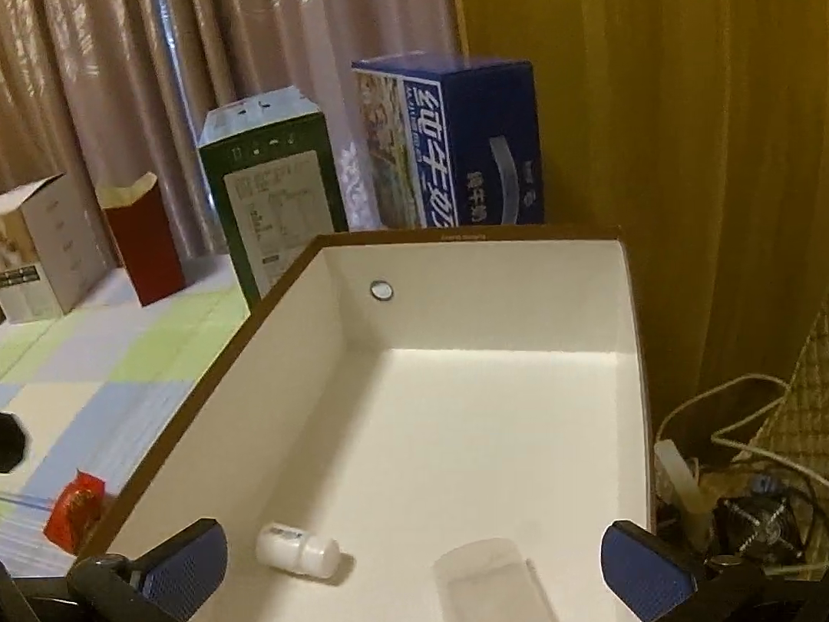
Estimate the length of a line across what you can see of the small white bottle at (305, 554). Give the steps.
True span ~ 5.4 cm
Endpoints: (256, 540), (340, 565)
Apparent span = sqrt((340 - 256)**2 + (565 - 540)**2) = 88 px
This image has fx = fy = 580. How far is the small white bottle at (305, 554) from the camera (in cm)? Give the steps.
Distance = focal length * true span / apparent span = 580 * 5.4 / 88 = 35.6 cm
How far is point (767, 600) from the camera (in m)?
0.073
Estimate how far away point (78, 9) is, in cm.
117.9
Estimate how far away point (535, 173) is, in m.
0.491
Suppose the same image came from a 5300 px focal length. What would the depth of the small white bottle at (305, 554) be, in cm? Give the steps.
Distance = focal length * true span / apparent span = 5300 * 5.4 / 88 = 325.2 cm
